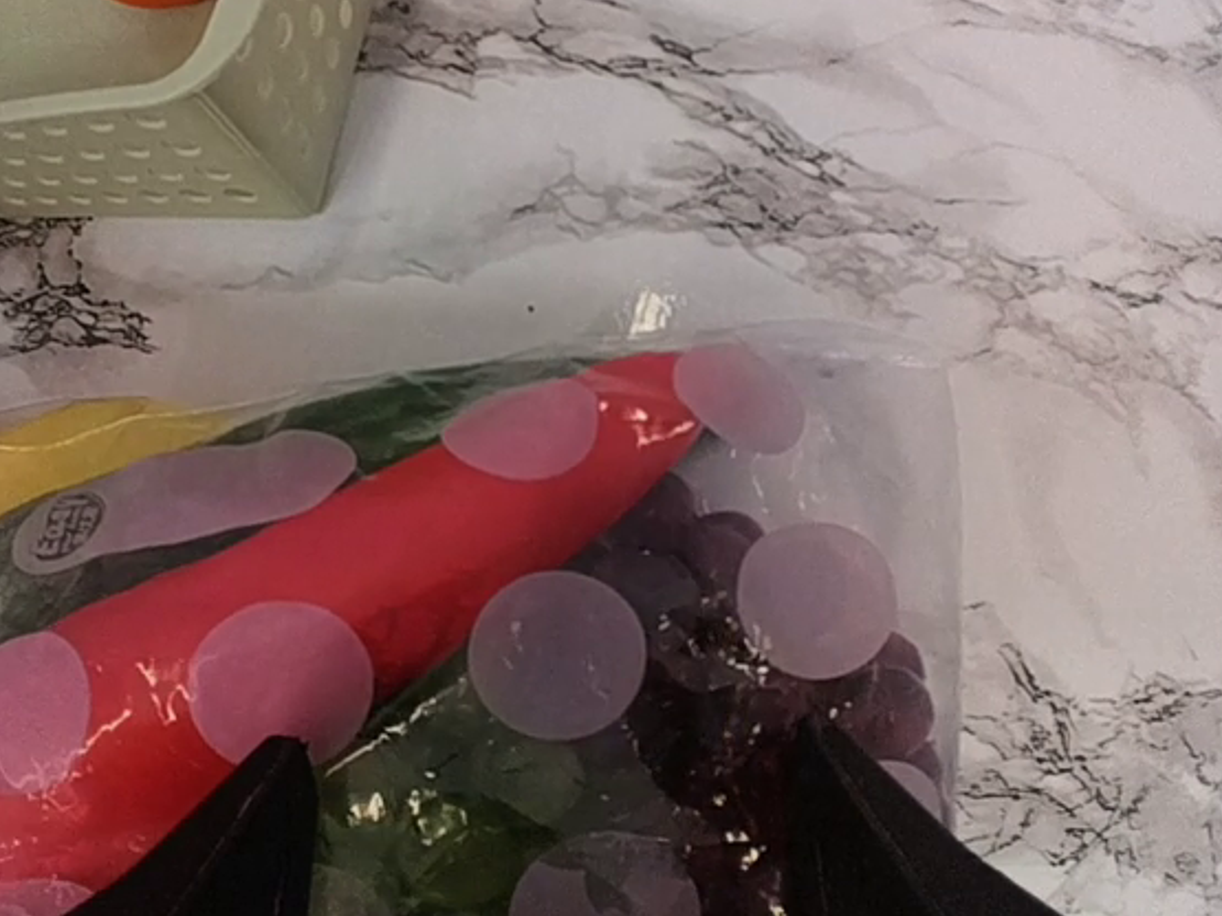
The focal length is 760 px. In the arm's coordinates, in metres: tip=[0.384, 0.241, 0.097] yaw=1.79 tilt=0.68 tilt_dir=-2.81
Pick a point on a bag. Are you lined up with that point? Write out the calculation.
Bag: pixel (542, 595)
Spot straight below the gripper: (552, 761)
Offset right in the image ≈ -0.002 m
Offset up in the image ≈ 0.024 m
Image right, in the arm's axes = (cos(yaw), sin(yaw)) = (cos(1.79), sin(1.79)) = (-0.217, 0.976)
Image up, in the arm's axes = (-sin(yaw), cos(yaw)) = (-0.976, -0.217)
Move = offset right * image right + offset up * image up = -0.002 * (-0.217, 0.976) + 0.024 * (-0.976, -0.217) = (-0.023, -0.007) m
Target = tip + move = (0.384, 0.241) + (-0.023, -0.007) = (0.361, 0.234) m
Length of the move = sqrt((-0.023)^2 + (-0.007)^2) = 0.024 m
Lined up (within 0.02 m)? 0.024 >= 0.02, so no
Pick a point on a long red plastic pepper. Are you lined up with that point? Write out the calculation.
Long red plastic pepper: pixel (45, 769)
Spot straight below the gripper: (552, 761)
Offset right in the image ≈ -0.075 m
Offset up in the image ≈ -0.007 m
Image right, in the arm's axes = (cos(yaw), sin(yaw)) = (cos(1.79), sin(1.79)) = (-0.217, 0.976)
Image up, in the arm's axes = (-sin(yaw), cos(yaw)) = (-0.976, -0.217)
Move = offset right * image right + offset up * image up = -0.075 * (-0.217, 0.976) + (-0.007) * (-0.976, -0.217) = (0.023, -0.072) m
Target = tip + move = (0.384, 0.241) + (0.023, -0.072) = (0.407, 0.169) m
Length of the move = sqrt(0.023^2 + (-0.072)^2) = 0.076 m
Lined up (within 0.02 m)? 0.076 >= 0.02, so no
